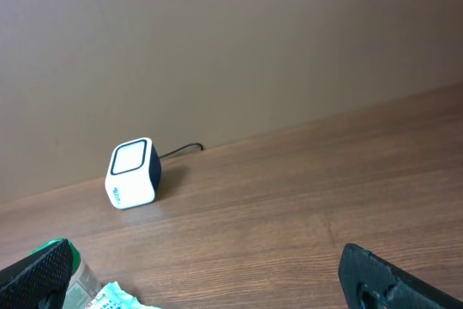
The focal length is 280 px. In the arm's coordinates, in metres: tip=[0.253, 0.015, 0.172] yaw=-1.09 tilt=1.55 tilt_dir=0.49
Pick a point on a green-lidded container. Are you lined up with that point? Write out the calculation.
Green-lidded container: at (85, 286)
Going straight down, the gripper lands: below the image
Error right in the image ~ -0.192 m
Error up in the image ~ 0.145 m
Image right, in the arm's axes = (cos(yaw), sin(yaw)) = (cos(-1.09), sin(-1.09)) = (0.462, -0.887)
Image up, in the arm's axes = (-sin(yaw), cos(yaw)) = (0.887, 0.462)
Move = error right * image right + error up * image up = -0.192 * (0.462, -0.887) + 0.145 * (0.887, 0.462) = (0.040, 0.237) m
Target = tip + move = (0.253, 0.015) + (0.040, 0.237) = (0.293, 0.252) m
Distance to move = sqrt(0.040**2 + 0.237**2) = 0.240 m
Lined up (within 0.02 m)? 0.240 >= 0.02, so no
